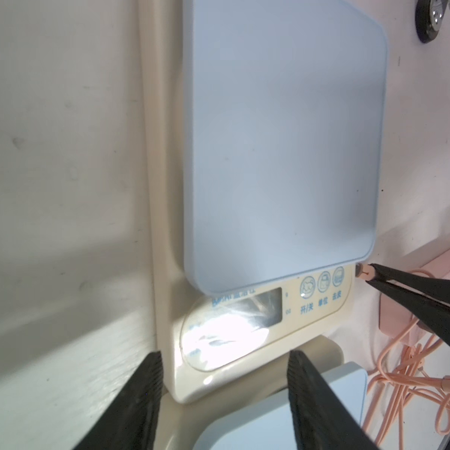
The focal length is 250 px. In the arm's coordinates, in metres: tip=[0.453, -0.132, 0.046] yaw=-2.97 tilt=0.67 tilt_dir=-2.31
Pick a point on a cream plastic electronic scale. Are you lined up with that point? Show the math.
Cream plastic electronic scale: pixel (263, 75)
Going straight down, the gripper lands at: (206, 342)
Gap right in the picture ≈ 0.021 m
Gap up in the picture ≈ 0.105 m
Picture right, in the arm's axes = (cos(yaw), sin(yaw)) = (cos(-2.97), sin(-2.97)) = (-0.985, -0.171)
Picture up, in the arm's axes = (-sin(yaw), cos(yaw)) = (0.171, -0.985)
Move = gap right × picture right + gap up × picture up = 0.021 × (-0.985, -0.171) + 0.105 × (0.171, -0.985) = (-0.003, -0.107) m
Target = tip + move = (0.453, -0.132) + (-0.003, -0.107) = (0.450, -0.239) m
Length of the move = √((-0.003)² + (-0.107)²) = 0.107 m
Lined up (within 0.02 m)? 0.107 ≥ 0.02, so no
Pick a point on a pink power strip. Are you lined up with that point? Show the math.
Pink power strip: pixel (446, 266)
Going straight down, the gripper lands at: (206, 342)
Gap right in the picture ≈ 0.302 m
Gap up in the picture ≈ -0.012 m (as if seen from straight overhead; perspective puts the point's pixel above the landing spot)
Picture right, in the arm's axes = (cos(yaw), sin(yaw)) = (cos(-2.97), sin(-2.97)) = (-0.985, -0.171)
Picture up, in the arm's axes = (-sin(yaw), cos(yaw)) = (0.171, -0.985)
Move = gap right × picture right + gap up × picture up = 0.302 × (-0.985, -0.171) + (-0.012) × (0.171, -0.985) = (-0.300, -0.040) m
Target = tip + move = (0.453, -0.132) + (-0.300, -0.040) = (0.153, -0.172) m
Length of the move = √((-0.300)² + (-0.040)²) = 0.303 m
Lined up (within 0.02 m)? 0.303 ≥ 0.02, so no
